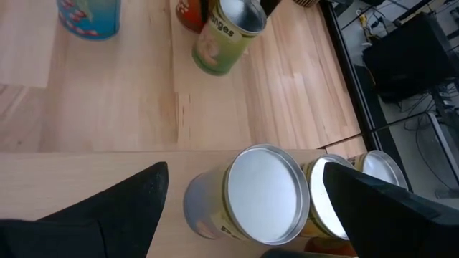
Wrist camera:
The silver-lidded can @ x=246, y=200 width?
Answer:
Just about 2.5 in.
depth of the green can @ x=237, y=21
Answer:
Roughly 10.8 in from the viewpoint.
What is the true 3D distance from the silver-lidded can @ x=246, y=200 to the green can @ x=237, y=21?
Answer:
About 8.4 in.
